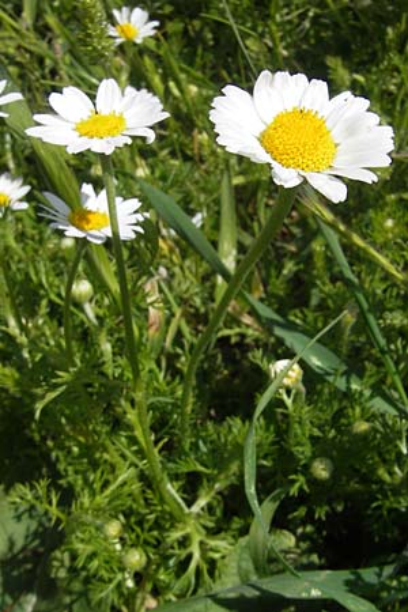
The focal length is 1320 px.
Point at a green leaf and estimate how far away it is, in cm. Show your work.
Position in the image: (267, 313)
Edges: (139, 182), (395, 414)
Span in the image = √((395 - 139)² + (414 - 182)²) = 345 px
Actual span ≈ 7.8 cm
Distance = focal length × actual span / span in the image = 1320 × 7.8 / 345 = 29.8 cm
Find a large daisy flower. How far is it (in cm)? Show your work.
Position in the image: (302, 132)
Edges: (212, 105), (389, 158)
Span in the image = √((389 - 212)² + (158 - 105)²) = 185 px
Actual span ≈ 3.4 cm
Distance = focal length × actual span / span in the image = 1320 × 3.4 / 185 = 24.3 cm
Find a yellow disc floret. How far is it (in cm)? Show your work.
Position in the image: (299, 140)
Edges: (268, 127), (333, 155)
Span in the image = √((333 - 268)² + (155 - 127)²) = 71 px
Actual span ≈ 1.3 cm
Distance = focal length × actual span / span in the image = 1320 × 1.3 / 71 = 24.2 cm
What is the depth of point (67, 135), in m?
0.251
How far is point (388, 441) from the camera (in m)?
0.293
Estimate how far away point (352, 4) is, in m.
0.394
